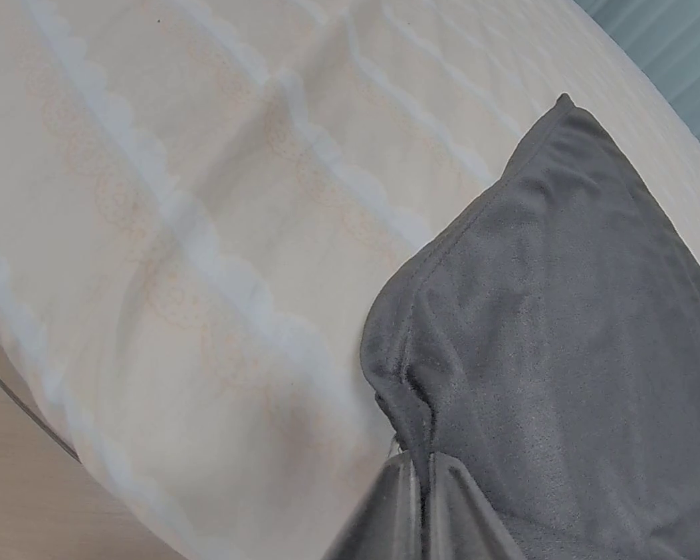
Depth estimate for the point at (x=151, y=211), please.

12.5 centimeters

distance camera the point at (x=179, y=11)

16.8 centimeters

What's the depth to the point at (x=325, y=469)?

10.9 centimeters

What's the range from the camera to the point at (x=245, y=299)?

12.4 centimeters

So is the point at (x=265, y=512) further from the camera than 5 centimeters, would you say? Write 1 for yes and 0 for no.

1

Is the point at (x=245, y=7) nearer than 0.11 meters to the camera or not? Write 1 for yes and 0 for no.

0

